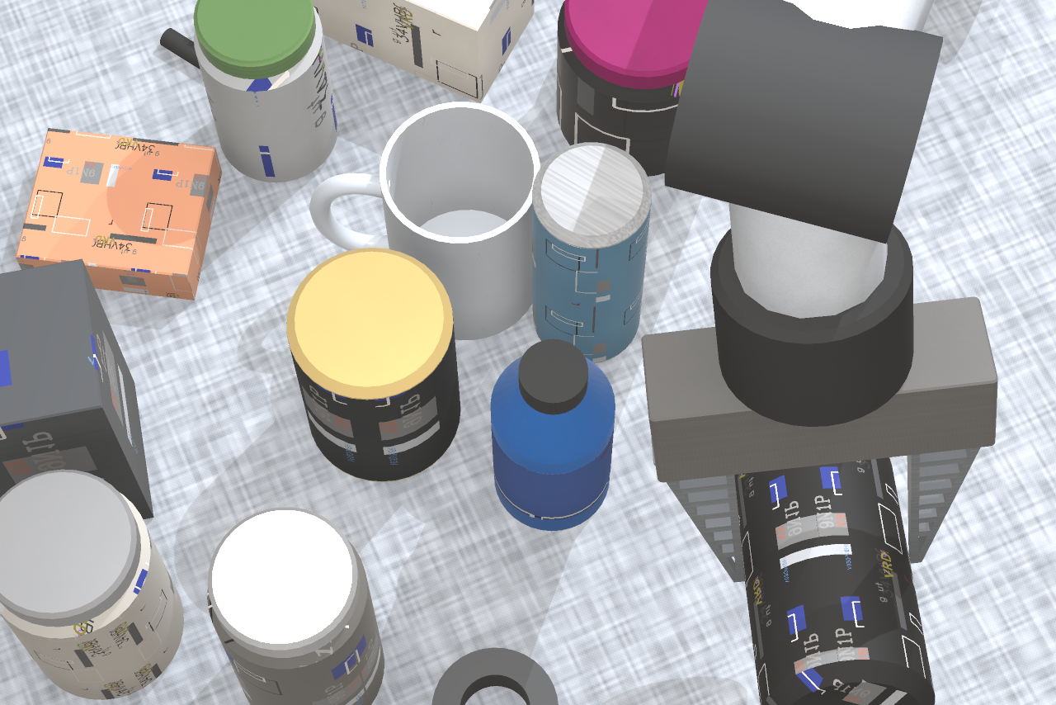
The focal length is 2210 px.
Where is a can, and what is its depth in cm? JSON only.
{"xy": [376, 362], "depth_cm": 96.7}
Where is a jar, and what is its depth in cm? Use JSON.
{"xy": [86, 585], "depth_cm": 91.2}
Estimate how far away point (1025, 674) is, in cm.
102.1
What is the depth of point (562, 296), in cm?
102.0
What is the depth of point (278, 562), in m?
0.90
